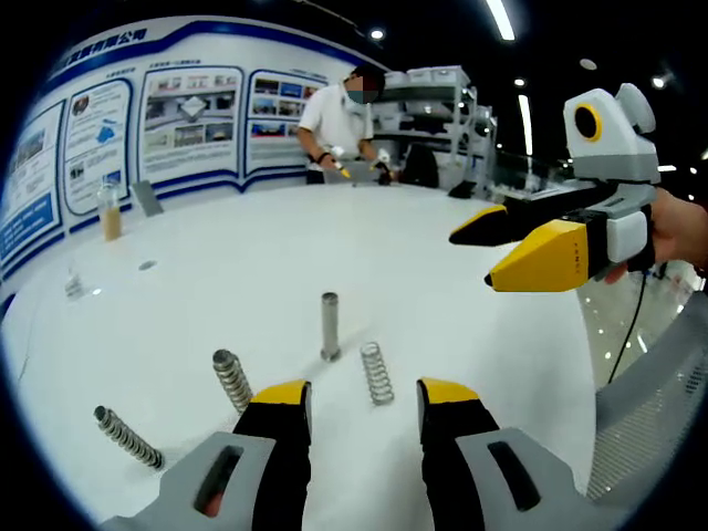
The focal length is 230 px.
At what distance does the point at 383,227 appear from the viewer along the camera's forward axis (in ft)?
1.744

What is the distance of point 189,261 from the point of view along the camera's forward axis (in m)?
0.315

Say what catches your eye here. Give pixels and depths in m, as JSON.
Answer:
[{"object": "loose spring", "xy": [378, 374], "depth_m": 0.162}]

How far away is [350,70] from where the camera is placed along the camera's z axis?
216.7 cm

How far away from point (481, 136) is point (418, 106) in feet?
3.476

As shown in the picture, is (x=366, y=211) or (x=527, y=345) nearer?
(x=527, y=345)

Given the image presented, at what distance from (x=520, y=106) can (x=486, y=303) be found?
540.5 cm

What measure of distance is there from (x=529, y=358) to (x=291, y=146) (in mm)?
2574

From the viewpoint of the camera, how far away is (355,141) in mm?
1368

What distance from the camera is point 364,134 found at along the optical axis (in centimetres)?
140.8

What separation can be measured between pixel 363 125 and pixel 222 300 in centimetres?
152.4

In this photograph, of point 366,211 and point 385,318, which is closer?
point 385,318

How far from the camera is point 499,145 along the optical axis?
374.0 cm

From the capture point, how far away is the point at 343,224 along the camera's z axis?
0.540 m

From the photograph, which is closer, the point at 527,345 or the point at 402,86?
the point at 527,345

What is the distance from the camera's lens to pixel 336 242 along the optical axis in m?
0.420

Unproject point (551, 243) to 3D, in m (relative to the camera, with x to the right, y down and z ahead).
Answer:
(0.075, -0.011, 0.069)

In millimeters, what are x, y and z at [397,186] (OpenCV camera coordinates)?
(250, -561, 1469)
